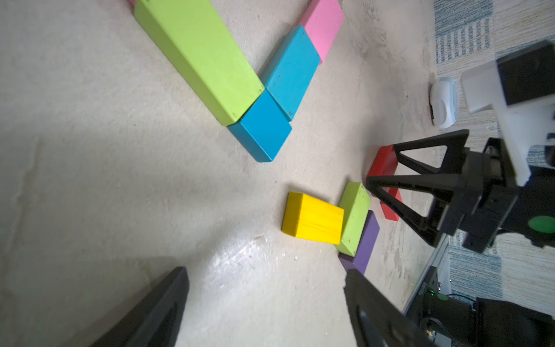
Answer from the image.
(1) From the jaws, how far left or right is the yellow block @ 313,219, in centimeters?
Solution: right 3.2
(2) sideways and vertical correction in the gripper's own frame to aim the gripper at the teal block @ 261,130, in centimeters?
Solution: left 0.4, then up 5.6
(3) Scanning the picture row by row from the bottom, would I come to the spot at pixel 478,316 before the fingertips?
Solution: yes
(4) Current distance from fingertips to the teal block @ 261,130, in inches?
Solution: 2.9
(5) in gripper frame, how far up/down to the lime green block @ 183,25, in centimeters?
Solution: up 10.2
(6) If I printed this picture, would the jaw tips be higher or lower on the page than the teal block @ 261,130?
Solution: lower
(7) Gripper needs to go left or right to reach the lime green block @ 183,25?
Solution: left
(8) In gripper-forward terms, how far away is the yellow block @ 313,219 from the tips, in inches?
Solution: 1.9
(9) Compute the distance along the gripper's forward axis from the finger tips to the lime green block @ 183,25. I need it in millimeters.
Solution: 38
